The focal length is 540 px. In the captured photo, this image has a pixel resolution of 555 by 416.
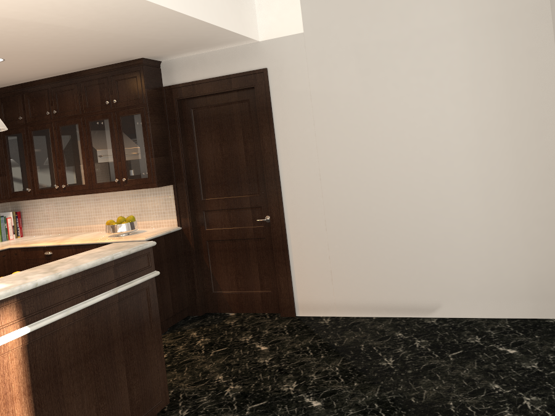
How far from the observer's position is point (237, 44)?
4.96 m

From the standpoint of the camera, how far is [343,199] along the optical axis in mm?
4878

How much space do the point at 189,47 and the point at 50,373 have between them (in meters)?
3.18

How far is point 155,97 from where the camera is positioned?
17.3ft

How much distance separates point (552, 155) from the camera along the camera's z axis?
13.9ft

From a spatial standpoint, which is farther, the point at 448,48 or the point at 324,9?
the point at 324,9

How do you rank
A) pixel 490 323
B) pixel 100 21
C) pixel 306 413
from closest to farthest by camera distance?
pixel 306 413 → pixel 100 21 → pixel 490 323

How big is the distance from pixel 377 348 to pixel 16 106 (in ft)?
14.6

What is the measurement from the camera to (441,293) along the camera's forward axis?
4685 mm

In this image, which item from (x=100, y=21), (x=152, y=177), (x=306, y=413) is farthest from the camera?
(x=152, y=177)

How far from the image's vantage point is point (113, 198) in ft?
19.0

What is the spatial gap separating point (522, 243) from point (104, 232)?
4.01 m

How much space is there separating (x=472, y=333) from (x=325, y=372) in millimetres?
1229

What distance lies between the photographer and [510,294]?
449 centimetres

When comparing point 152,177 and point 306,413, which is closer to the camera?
point 306,413

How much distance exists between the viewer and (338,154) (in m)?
4.84

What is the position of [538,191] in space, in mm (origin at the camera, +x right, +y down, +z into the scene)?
(2037, -129, 4298)

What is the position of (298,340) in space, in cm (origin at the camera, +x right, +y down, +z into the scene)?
(17, 107, 456)

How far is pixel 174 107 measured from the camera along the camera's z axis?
5.37 m

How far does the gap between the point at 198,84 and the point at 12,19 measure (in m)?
2.09

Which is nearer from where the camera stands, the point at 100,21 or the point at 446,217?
the point at 100,21

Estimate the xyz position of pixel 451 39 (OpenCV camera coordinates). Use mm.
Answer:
(1415, -1370, 4357)

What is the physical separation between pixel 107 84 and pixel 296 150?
201 centimetres
